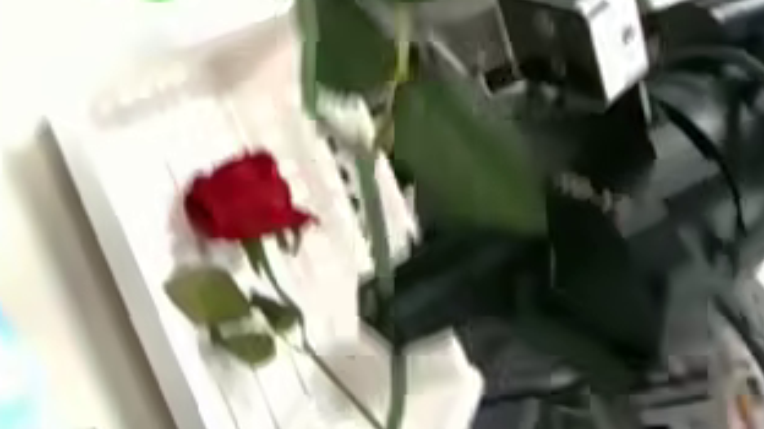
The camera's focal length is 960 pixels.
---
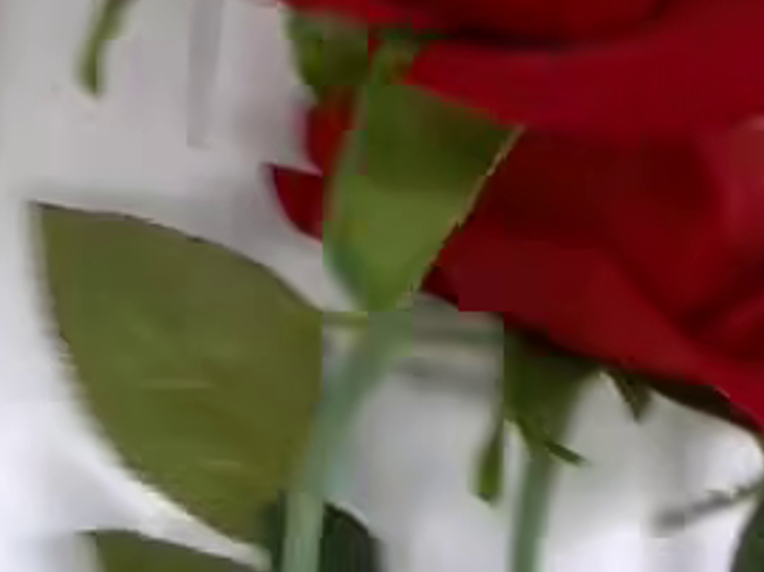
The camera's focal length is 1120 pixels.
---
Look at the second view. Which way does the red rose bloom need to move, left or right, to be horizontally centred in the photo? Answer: Left.
